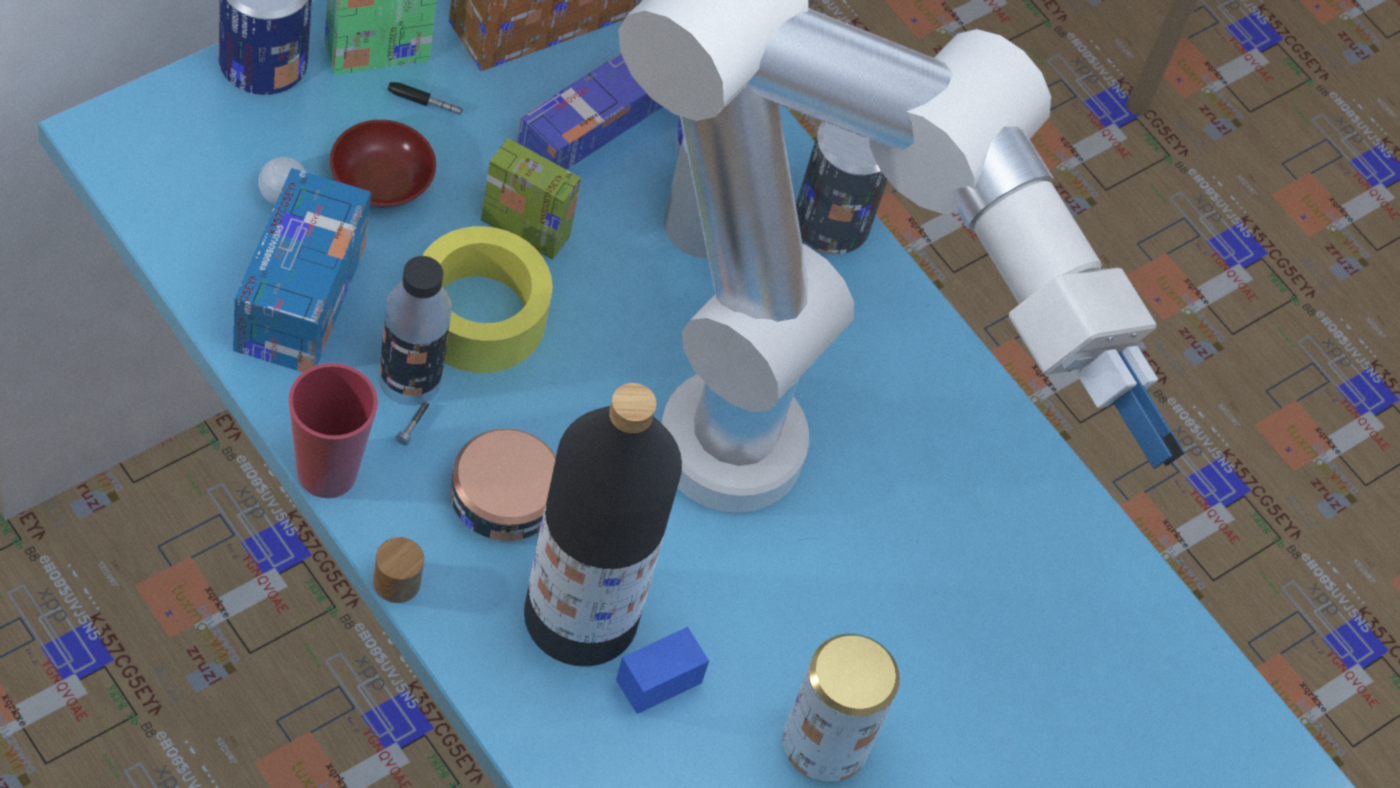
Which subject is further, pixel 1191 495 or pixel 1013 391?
pixel 1191 495

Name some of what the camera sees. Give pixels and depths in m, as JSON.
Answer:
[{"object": "block", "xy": [662, 670], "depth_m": 2.235}, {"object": "bowl", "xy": [384, 161], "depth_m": 2.482}]

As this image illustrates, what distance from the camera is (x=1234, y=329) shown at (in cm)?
356.2

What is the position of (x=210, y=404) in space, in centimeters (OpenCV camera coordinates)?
(-53.1, 1.1, 327.0)

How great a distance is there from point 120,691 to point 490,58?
0.921 m

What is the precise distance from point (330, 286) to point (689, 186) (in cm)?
30.3

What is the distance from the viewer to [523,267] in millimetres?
2401

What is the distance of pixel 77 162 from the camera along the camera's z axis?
2441 mm

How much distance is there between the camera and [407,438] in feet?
7.677

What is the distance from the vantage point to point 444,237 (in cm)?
239.8

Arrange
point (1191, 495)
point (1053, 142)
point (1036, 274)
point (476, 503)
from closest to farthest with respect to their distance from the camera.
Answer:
point (1036, 274) < point (476, 503) < point (1191, 495) < point (1053, 142)

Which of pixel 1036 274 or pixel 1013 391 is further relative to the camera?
pixel 1013 391

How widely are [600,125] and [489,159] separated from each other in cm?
9.7

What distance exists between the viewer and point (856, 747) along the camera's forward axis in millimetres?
2198

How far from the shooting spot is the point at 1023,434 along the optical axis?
2.439 m

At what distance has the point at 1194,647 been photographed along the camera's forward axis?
235.8 centimetres

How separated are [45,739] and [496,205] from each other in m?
0.948

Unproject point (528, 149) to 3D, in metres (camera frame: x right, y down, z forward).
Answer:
(-0.137, -0.195, 2.410)
